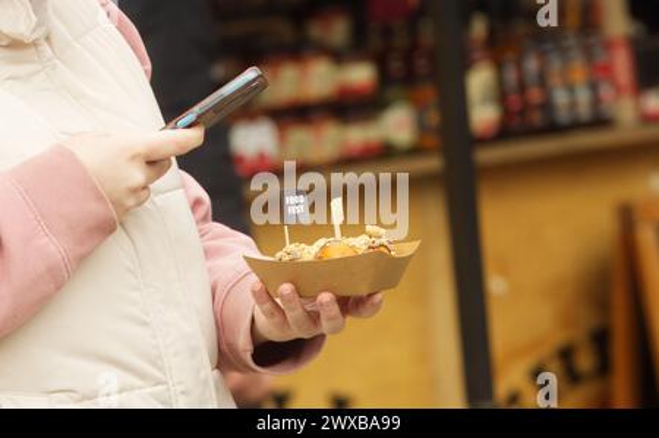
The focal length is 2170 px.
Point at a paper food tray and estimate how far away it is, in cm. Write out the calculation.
Pixel: (337, 273)
Endpoints: (259, 277), (406, 267)
Size in the image = √((406 − 259)² + (277 − 267)²) = 147 px
Physical size ≈ 13.0 cm
Depth = focal length × physical size ÷ size in the image = 2170 × 13.0 ÷ 147 = 191.9 cm
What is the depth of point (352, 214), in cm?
202.0
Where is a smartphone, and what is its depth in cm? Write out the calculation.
Pixel: (223, 101)
Endpoints: (164, 128), (264, 76)
Size in the image = √((264 − 164)² + (128 − 76)²) = 113 px
Physical size ≈ 10.0 cm
Depth = focal length × physical size ÷ size in the image = 2170 × 10.0 ÷ 113 = 192.0 cm
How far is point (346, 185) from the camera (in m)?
2.099
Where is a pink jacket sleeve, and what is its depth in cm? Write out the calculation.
Pixel: (239, 296)
Endpoints: (182, 172), (273, 372)
Size in the image = √((273 − 182)² + (372 − 172)²) = 220 px
Physical size ≈ 21.1 cm
Depth = focal length × physical size ÷ size in the image = 2170 × 21.1 ÷ 220 = 208.1 cm
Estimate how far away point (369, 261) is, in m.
1.914
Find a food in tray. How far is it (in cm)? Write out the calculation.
Pixel: (339, 246)
Endpoints: (276, 257), (390, 240)
Size in the image = √((390 − 276)² + (257 − 240)²) = 115 px
Physical size ≈ 10.3 cm
Depth = focal length × physical size ÷ size in the image = 2170 × 10.3 ÷ 115 = 194.4 cm
